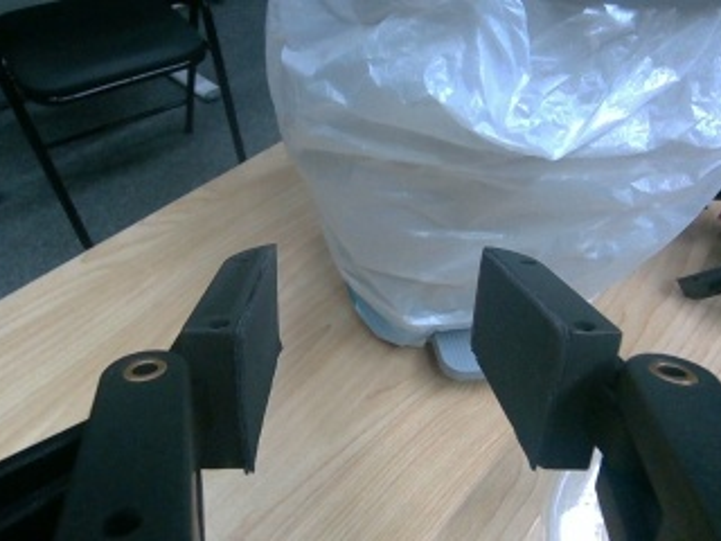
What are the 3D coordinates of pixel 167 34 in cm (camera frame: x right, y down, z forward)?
(-40.3, -49.3, 99.7)

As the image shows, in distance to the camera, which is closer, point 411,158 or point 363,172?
point 411,158

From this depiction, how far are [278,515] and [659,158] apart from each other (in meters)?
0.26

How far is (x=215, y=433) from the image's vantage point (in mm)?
78

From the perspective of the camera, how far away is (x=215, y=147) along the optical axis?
1.46 m

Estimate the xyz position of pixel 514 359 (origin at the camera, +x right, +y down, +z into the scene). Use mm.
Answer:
(28, 17, 92)

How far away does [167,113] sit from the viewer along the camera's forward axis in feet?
5.08

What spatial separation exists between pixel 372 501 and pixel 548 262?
0.17 meters

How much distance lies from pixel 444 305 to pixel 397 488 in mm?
111

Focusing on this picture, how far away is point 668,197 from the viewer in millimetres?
216

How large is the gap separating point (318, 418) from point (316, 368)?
0.04 m

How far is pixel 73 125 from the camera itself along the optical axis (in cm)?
143.3

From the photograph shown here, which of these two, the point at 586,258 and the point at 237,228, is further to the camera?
the point at 237,228

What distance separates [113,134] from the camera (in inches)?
57.82

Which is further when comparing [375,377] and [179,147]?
[179,147]

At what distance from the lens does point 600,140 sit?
18.6 cm

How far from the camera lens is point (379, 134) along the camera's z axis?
207 millimetres

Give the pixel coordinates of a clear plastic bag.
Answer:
(532, 147)
